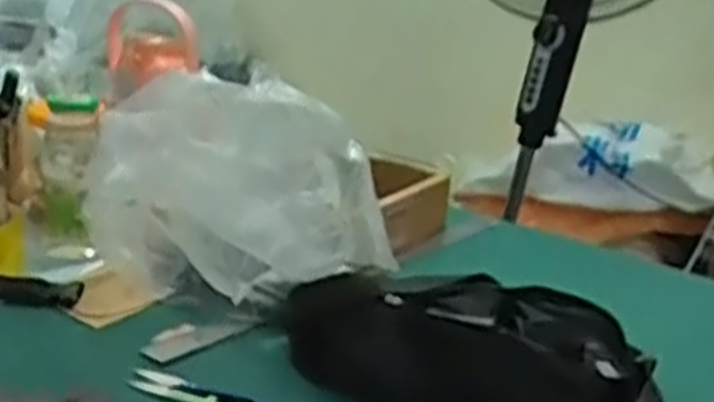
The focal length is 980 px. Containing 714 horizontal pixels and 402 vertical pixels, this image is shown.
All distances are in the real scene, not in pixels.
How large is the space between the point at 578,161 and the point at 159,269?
45.52 inches

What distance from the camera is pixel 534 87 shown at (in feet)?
5.568

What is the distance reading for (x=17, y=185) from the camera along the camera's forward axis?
1063mm

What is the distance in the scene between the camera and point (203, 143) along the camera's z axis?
731 mm

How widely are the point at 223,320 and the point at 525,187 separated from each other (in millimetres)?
1188

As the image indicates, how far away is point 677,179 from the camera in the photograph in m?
1.859

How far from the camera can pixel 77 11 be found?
2.515 m

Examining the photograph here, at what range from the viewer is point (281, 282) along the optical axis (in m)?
0.824

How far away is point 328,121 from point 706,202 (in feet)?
4.351

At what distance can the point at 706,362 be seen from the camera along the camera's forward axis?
113.4 centimetres

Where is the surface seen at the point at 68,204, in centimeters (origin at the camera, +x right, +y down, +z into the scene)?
(-27.4, 0.3, 91.1)

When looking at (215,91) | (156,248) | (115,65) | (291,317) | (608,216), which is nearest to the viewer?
(215,91)

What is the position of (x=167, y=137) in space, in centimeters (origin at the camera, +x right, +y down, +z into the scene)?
(-14.4, -4.8, 73.3)

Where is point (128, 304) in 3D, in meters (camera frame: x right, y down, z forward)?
(-0.202, 0.092, 0.854)

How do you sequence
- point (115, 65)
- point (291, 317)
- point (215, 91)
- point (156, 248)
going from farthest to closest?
point (115, 65) > point (156, 248) > point (291, 317) > point (215, 91)

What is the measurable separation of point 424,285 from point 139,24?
1.334 feet

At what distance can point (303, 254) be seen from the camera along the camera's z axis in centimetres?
78.9

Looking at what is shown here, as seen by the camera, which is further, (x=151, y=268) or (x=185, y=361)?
(x=151, y=268)

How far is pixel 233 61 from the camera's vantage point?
2526mm

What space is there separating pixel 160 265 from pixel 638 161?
124.8cm

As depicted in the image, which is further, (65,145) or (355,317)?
(65,145)

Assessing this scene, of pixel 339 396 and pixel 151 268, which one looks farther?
pixel 151 268

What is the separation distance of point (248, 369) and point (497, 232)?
1.564 ft
